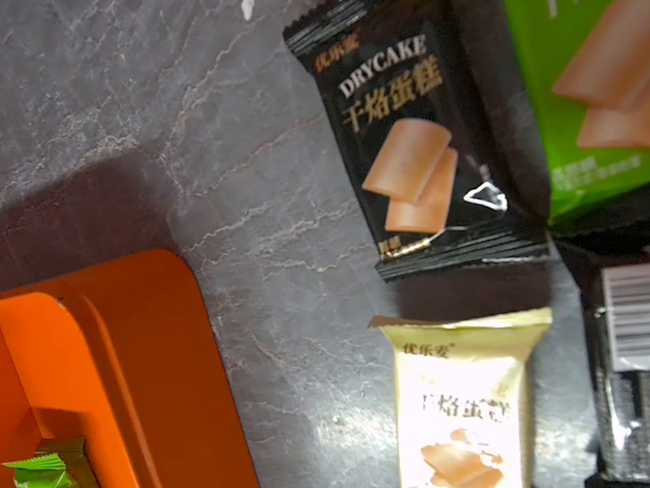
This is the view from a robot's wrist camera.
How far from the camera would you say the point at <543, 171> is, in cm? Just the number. 14.1
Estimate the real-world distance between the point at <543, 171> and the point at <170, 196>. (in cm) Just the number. 15.0
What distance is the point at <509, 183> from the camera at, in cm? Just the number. 13.5
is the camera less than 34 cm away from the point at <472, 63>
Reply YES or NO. YES
